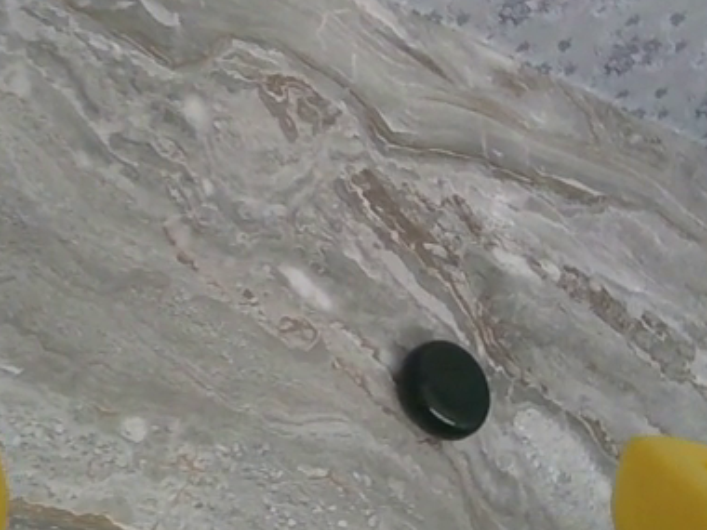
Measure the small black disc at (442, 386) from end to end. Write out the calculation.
Actual size ≈ 4.9 cm
Edge pixels: (415, 346), (473, 433)
Apparent size = √((473 − 415)² + (433 − 346)²) = 105 px
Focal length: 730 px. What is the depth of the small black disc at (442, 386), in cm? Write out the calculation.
Distance from the camera = focal length × actual size ÷ apparent size = 730 × 4.9 ÷ 105 = 34.1 cm
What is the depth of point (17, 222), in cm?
31.3
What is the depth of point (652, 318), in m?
0.495
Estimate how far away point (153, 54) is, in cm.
40.0
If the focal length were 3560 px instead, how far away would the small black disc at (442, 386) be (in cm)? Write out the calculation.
Distance from the camera = focal length × actual size ÷ apparent size = 3560 × 4.9 ÷ 105 = 166.1 cm
